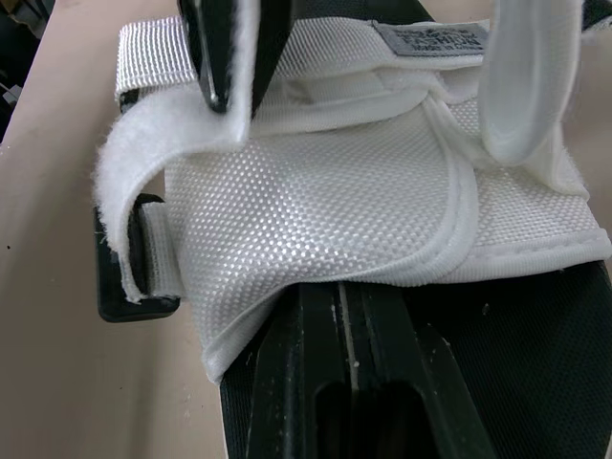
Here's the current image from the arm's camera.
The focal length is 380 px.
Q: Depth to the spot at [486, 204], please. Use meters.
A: 0.079 meters
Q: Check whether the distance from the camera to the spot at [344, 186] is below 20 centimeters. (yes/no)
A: yes
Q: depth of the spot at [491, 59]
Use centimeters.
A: 7.3 centimeters
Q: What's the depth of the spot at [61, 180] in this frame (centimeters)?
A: 15.7 centimeters
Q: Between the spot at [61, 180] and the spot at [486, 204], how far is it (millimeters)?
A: 160 millimeters
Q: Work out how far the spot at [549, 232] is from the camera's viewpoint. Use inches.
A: 3.1 inches
